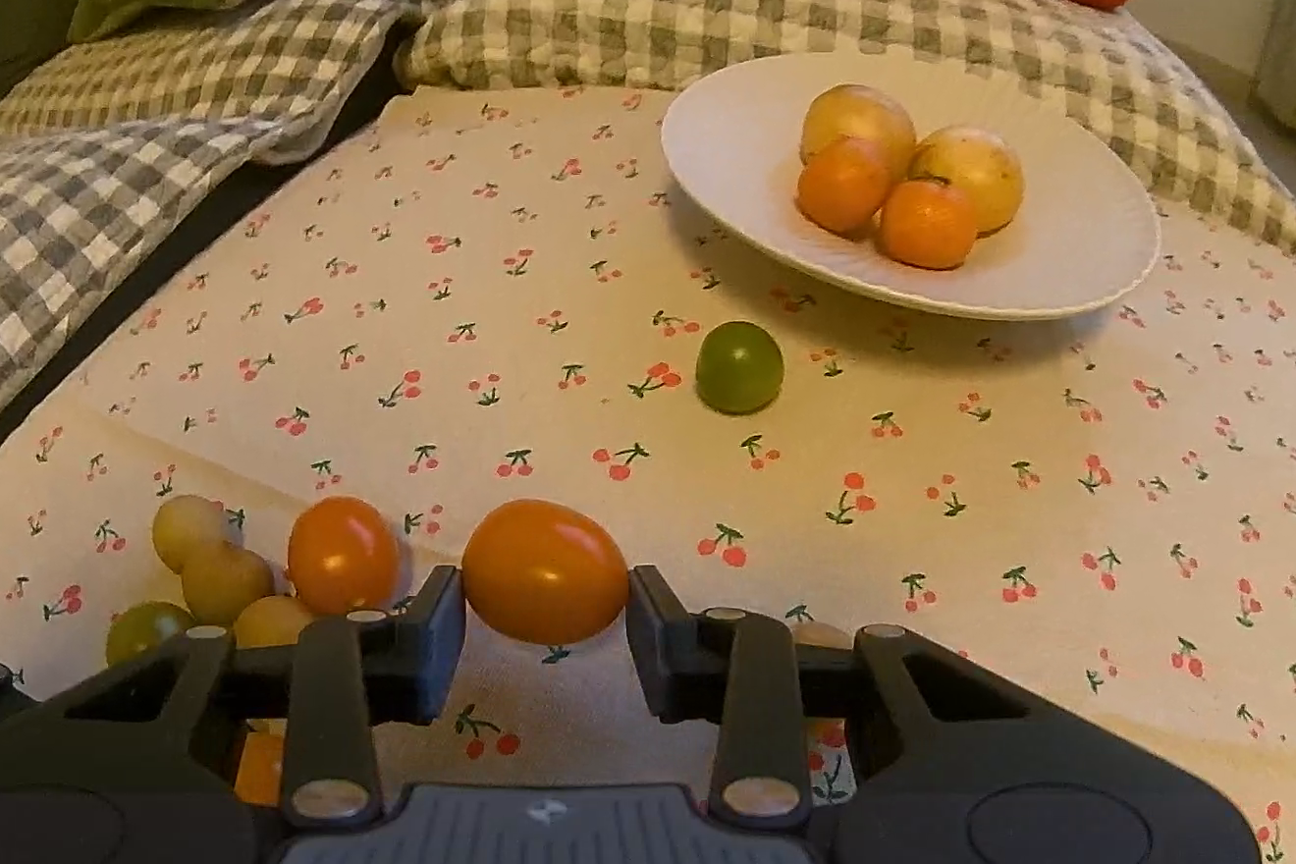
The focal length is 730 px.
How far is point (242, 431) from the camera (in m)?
0.251
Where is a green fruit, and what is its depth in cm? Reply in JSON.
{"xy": [739, 368], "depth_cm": 21.6}
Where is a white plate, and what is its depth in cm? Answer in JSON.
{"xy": [747, 182], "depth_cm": 27.7}
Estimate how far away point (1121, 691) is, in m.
0.140
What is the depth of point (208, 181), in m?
0.330
